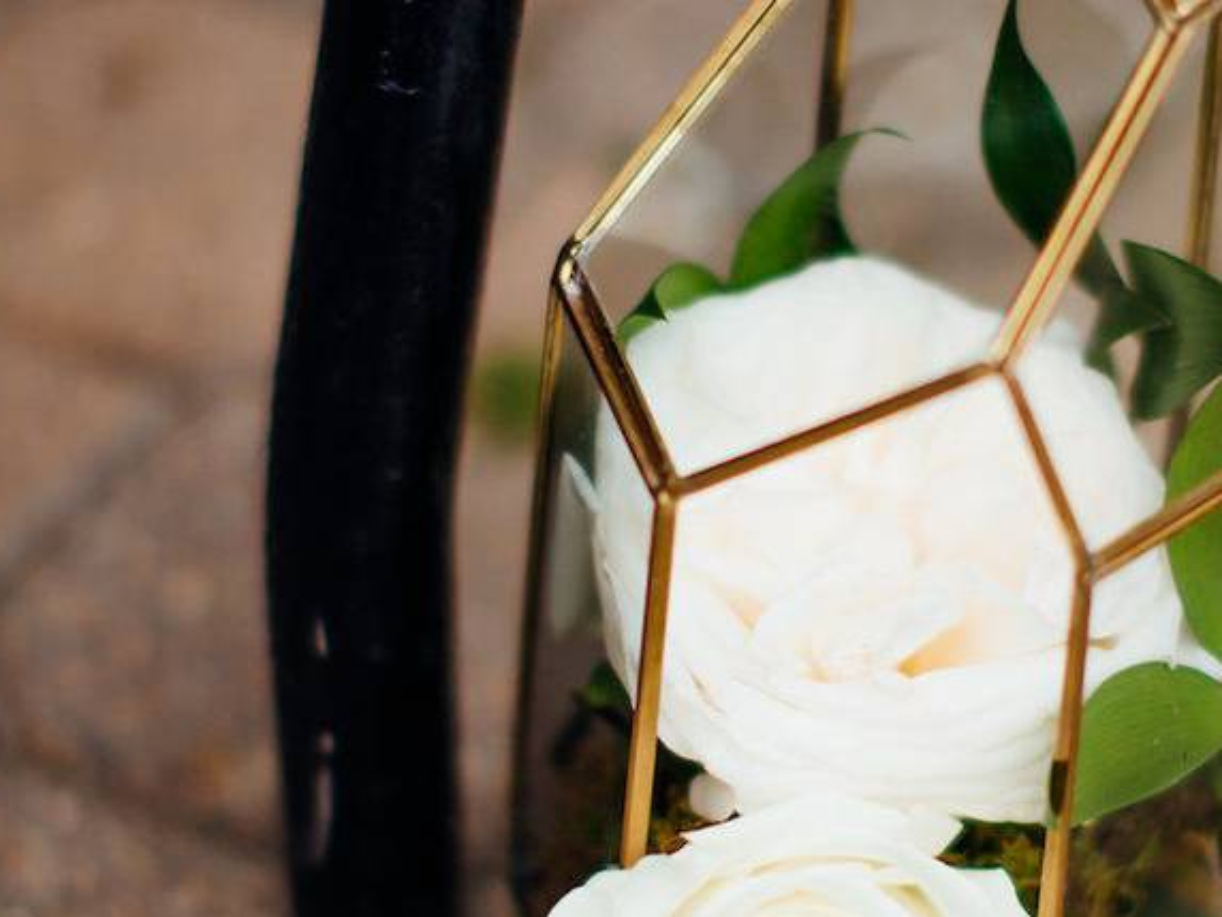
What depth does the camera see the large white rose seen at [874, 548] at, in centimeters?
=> 52 cm.
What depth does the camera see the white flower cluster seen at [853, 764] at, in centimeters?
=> 51 cm.
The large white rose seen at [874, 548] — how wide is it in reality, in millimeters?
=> 101 mm.
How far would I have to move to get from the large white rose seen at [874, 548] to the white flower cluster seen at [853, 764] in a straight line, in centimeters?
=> 4 cm.
